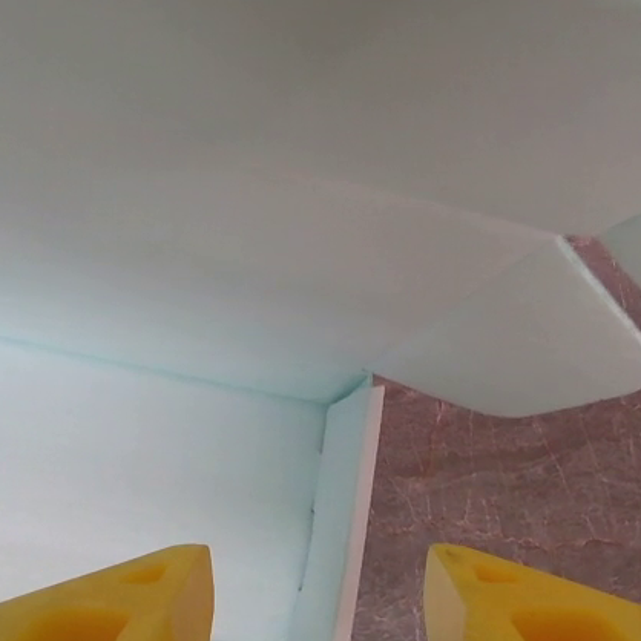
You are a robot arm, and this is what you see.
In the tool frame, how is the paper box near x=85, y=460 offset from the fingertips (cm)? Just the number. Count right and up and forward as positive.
(-7.6, -4.5, 8.8)
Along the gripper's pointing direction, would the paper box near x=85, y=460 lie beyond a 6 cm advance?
Yes.
